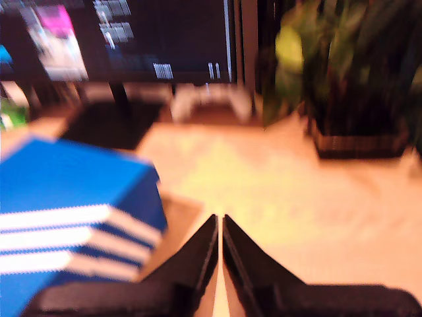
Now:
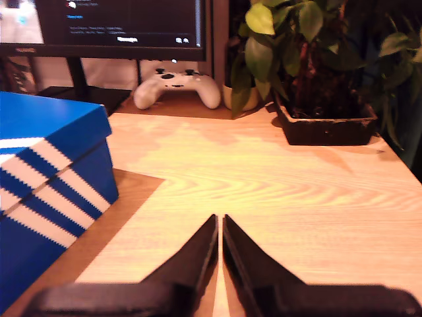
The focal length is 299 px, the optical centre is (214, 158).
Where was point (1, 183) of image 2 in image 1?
[84, 250]
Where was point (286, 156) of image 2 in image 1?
[317, 174]
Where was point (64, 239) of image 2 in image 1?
[129, 271]
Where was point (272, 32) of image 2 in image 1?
[302, 63]
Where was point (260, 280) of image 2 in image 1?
on the gripper
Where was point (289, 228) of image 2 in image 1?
[319, 258]
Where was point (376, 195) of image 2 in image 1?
[404, 220]
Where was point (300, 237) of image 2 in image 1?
[329, 267]
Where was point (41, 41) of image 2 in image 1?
[86, 73]
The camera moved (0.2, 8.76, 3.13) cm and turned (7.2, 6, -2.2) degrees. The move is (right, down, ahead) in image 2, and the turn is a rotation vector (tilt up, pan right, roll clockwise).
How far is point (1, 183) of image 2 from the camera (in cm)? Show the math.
Match in image 1: (84, 250)
Lens distortion: small
Without the rotation = (84, 250) rotated by (-7.2, -6, 2.2) degrees = (32, 293)
Parallax in y = 293 - 183 = 110 px
Pixels from centre = 293 - 158 = 135 px
Depth = (focal length · move down - pixels from centre · move ahead) / parallax = (299 · 8.76 - 135 · 3.13) / 110 = (2619.24 - 422.55) / 110 = 2196.69 / 110 = 20.0 cm
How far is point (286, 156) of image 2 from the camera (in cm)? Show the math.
Match in image 1: (317, 174)
Lens distortion: small
Without the rotation = (317, 174) rotated by (-7.2, -6, 2.2) degrees = (283, 214)
Parallax in y = 214 - 156 = 58 px
Pixels from centre = 214 - 158 = 56 px
Depth = (focal length · move down - pixels from centre · move ahead) / parallax = (299 · 8.76 - 56 · 3.13) / 58 = (2619.24 - 175.28) / 58 = 2443.96 / 58 = 42.1 cm
